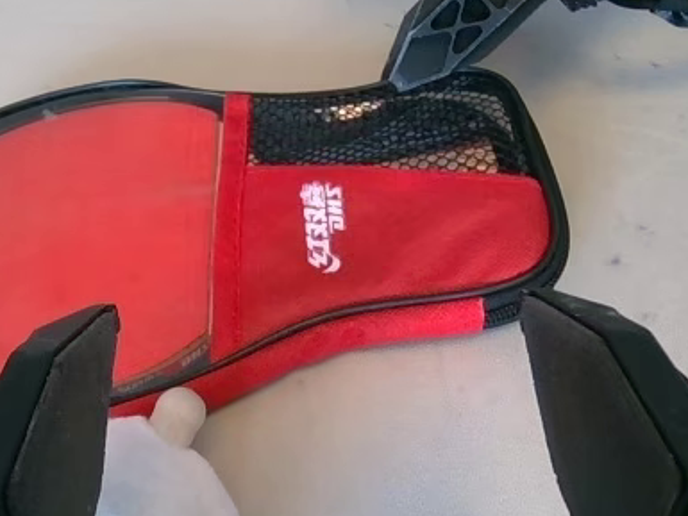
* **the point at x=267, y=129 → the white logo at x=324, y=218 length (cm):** 5.8
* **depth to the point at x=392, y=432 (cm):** 22.7
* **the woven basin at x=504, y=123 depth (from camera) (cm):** not in frame
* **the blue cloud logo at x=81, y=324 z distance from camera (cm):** no blue cloud logo in view
